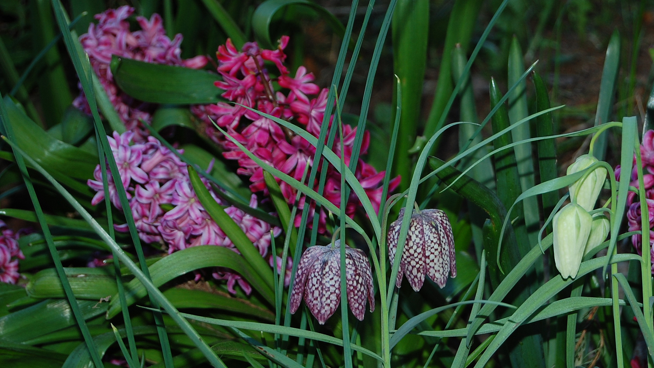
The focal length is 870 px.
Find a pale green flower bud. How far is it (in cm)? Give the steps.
Position in the image: (570, 238)
Endpoints: (566, 277), (574, 204)
Size in the image = √((574 − 566)² + (277 − 204)²) = 73 px
Physical size ≈ 3.5 cm
Distance from the camera = focal length × physical size ÷ size in the image = 870 × 3.5 ÷ 73 = 41.7 cm
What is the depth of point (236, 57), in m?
0.56
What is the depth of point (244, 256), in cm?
56.4
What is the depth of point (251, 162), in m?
0.55
